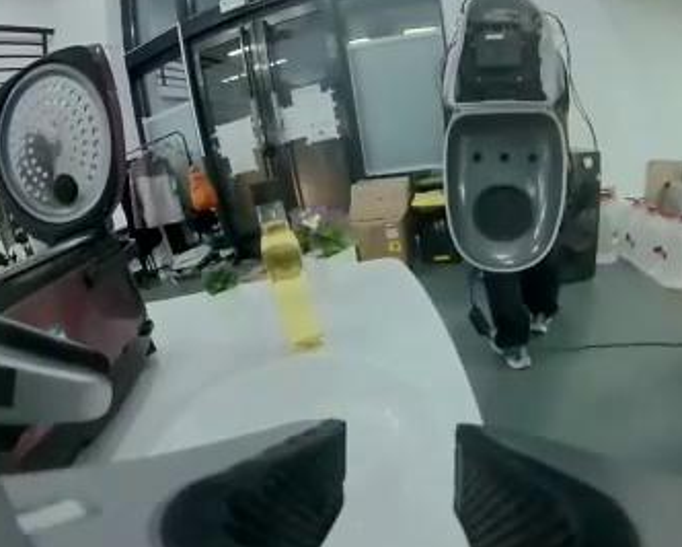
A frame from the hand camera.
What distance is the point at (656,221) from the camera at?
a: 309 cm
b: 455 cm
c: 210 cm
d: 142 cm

d: 142 cm

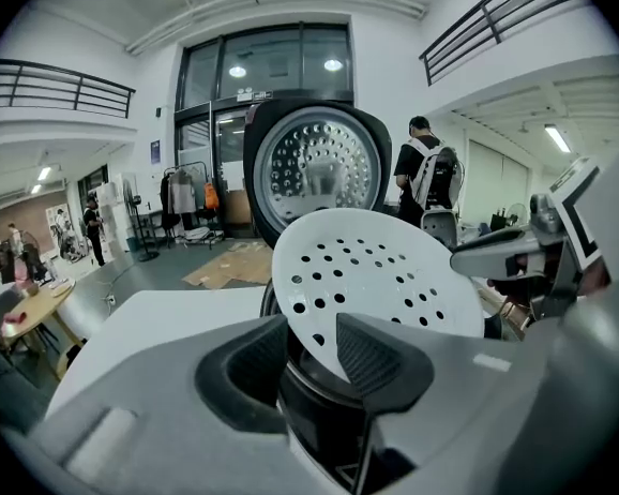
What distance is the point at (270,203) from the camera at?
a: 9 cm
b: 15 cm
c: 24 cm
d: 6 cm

c: 24 cm

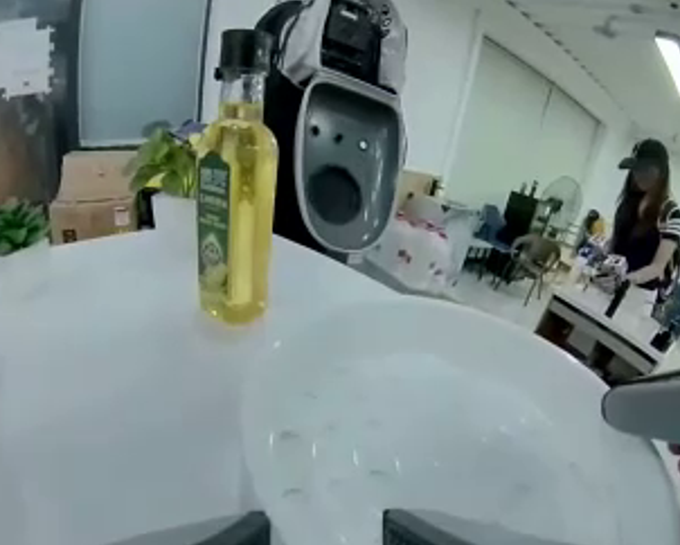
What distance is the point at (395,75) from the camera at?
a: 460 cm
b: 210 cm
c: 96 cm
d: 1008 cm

c: 96 cm

